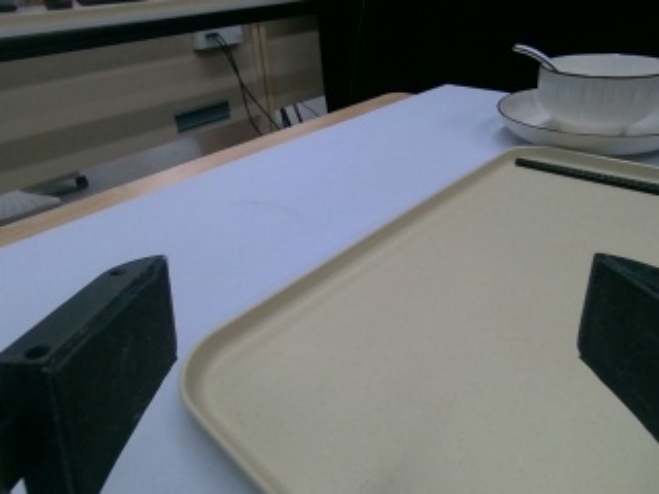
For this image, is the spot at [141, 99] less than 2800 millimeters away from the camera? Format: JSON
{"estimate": true}
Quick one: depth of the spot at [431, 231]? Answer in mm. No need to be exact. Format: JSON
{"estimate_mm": 319}
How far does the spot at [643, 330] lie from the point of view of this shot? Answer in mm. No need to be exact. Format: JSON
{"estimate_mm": 78}
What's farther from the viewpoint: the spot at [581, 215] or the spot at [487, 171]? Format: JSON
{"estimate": "spot at [487, 171]"}
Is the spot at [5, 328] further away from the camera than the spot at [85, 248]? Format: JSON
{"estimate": false}
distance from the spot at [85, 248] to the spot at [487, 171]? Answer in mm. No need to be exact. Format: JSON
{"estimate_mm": 333}
